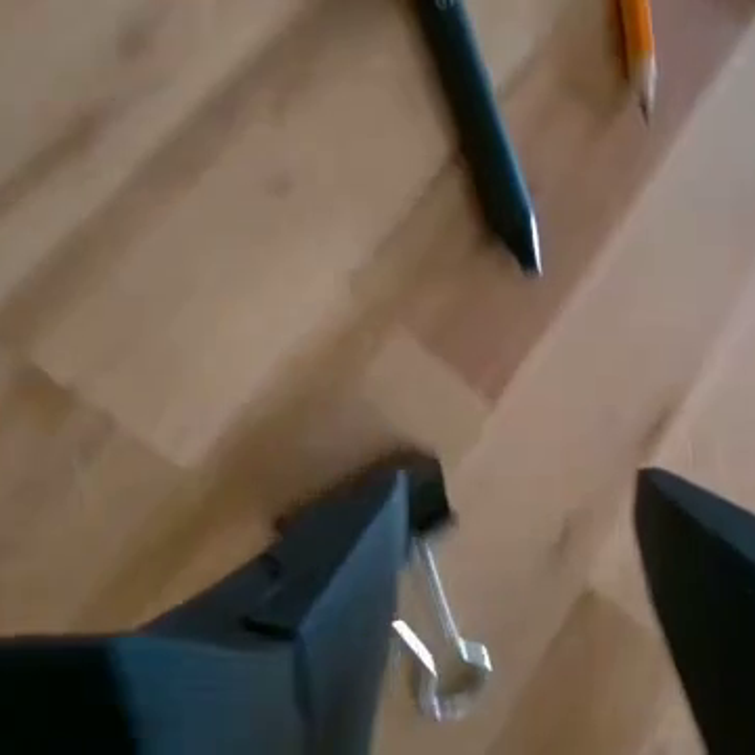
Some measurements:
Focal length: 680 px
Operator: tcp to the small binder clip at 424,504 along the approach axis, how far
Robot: The small binder clip at 424,504 lies ahead of the gripper tips, along the gripper axis, by 3.3 cm.
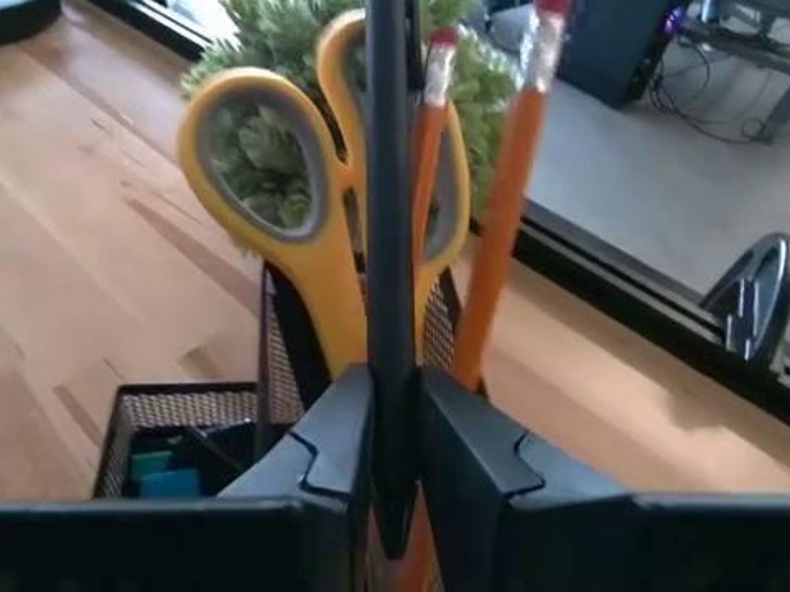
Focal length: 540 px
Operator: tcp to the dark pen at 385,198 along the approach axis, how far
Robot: The dark pen at 385,198 lies ahead of the gripper tips, along the gripper axis, by 1.1 cm.
